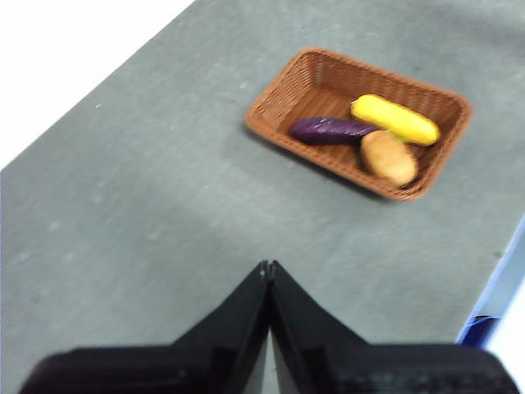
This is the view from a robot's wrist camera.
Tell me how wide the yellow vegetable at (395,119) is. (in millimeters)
The real-world width of the yellow vegetable at (395,119) is close to 45 millimeters.

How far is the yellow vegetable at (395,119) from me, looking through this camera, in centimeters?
The distance between the lens and the yellow vegetable at (395,119) is 56.1 centimeters.

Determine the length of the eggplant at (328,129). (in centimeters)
From one end to the other, the eggplant at (328,129) is roughly 11.8 centimeters.

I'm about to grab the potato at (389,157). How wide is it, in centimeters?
The estimated width of the potato at (389,157) is 9.4 centimeters.

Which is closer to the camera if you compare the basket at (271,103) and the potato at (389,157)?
Of the two, the basket at (271,103) and the potato at (389,157), the one nearest the camera is the potato.

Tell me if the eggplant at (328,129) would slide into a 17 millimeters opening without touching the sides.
No.

